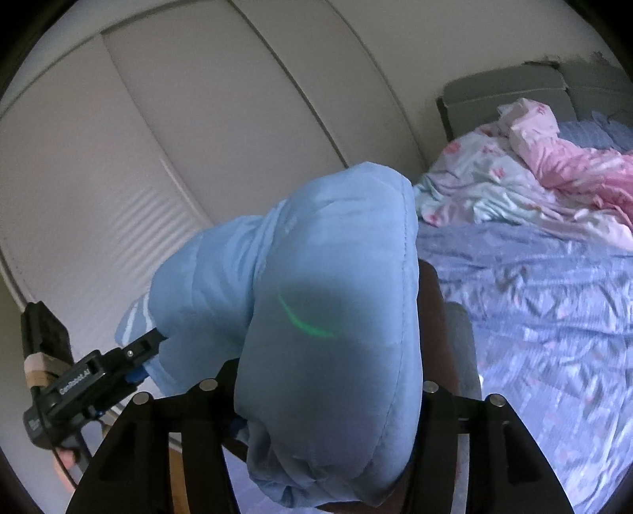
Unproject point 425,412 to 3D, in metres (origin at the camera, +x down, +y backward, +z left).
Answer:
(0.044, -0.062, -0.033)

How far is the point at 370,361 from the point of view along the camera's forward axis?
60 millimetres

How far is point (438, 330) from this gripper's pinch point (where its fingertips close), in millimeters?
76

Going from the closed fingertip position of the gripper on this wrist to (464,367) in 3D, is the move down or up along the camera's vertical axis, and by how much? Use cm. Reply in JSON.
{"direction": "down", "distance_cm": 4.0}

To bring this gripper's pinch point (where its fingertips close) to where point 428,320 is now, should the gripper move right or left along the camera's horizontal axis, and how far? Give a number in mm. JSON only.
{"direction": "right", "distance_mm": 67}

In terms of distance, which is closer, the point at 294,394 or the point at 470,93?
the point at 294,394

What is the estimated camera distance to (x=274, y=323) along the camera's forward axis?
75 mm

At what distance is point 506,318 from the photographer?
0.315 m

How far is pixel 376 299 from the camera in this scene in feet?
0.228

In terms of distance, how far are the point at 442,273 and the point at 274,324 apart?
49.2 cm

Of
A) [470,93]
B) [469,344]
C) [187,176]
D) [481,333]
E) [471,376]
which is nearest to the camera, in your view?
[471,376]

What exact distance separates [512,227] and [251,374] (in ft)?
2.025

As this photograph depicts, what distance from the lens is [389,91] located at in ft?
4.950

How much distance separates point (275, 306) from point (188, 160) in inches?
41.09

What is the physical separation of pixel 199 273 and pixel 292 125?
123.8 centimetres

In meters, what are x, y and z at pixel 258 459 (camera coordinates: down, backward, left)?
(0.065, -0.063, 0.021)

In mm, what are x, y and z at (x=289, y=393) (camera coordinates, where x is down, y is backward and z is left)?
(34, -62, 9)

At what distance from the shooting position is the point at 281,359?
0.222ft

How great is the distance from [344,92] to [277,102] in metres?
0.527

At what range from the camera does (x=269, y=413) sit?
62mm

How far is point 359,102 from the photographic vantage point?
4.397ft

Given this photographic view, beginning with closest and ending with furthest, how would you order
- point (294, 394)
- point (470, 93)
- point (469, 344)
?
1. point (294, 394)
2. point (469, 344)
3. point (470, 93)

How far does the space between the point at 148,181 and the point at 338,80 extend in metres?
1.283

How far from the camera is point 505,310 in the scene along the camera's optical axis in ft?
1.057

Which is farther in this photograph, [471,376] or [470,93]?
[470,93]

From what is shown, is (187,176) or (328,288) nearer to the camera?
(328,288)

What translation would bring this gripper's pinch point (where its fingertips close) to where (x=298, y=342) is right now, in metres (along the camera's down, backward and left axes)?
(-0.016, 0.061, 0.007)
